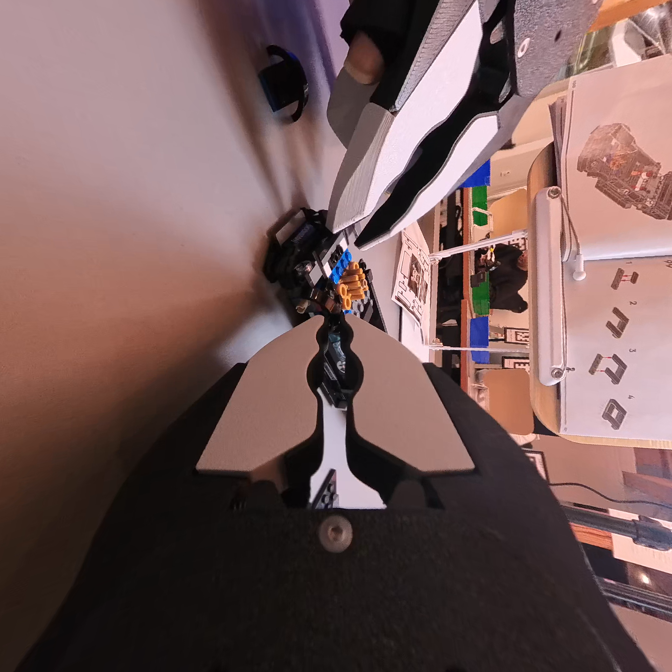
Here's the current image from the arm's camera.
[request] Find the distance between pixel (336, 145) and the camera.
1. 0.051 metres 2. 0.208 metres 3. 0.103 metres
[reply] 2.
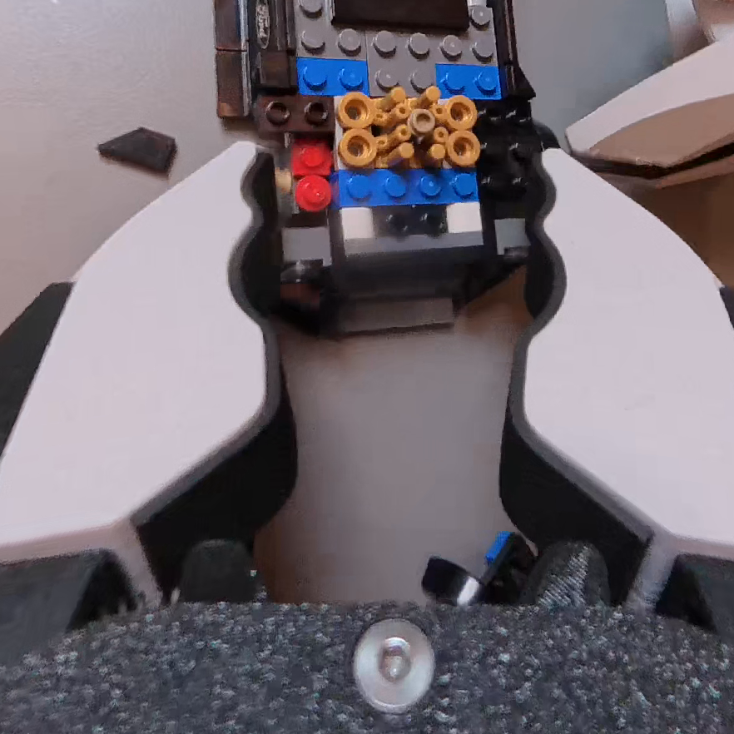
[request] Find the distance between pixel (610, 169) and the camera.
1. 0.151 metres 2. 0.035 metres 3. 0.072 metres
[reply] 1.
